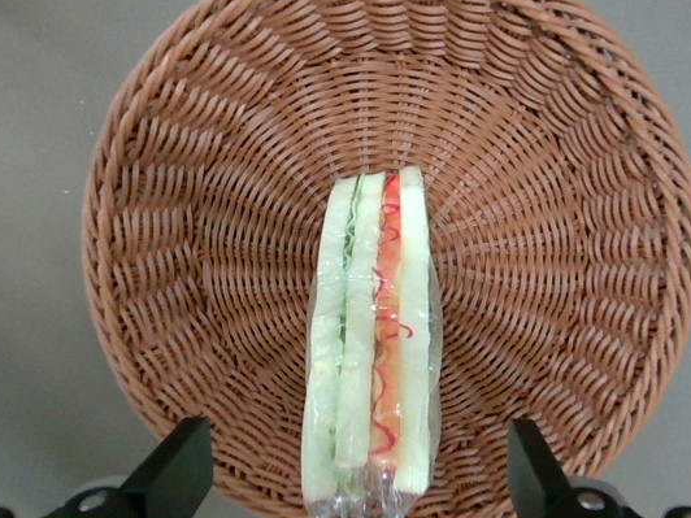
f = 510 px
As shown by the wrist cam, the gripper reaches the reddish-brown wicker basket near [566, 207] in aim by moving up.
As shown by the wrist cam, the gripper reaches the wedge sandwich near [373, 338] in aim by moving up.
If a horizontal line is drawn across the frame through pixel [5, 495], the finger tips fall above it.
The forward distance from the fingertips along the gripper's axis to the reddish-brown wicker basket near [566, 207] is 11.4 centimeters.
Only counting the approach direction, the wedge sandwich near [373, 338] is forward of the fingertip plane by 4.2 centimeters.
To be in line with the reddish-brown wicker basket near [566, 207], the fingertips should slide 10.0 centimeters to the right.
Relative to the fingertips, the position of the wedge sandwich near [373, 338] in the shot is higher.
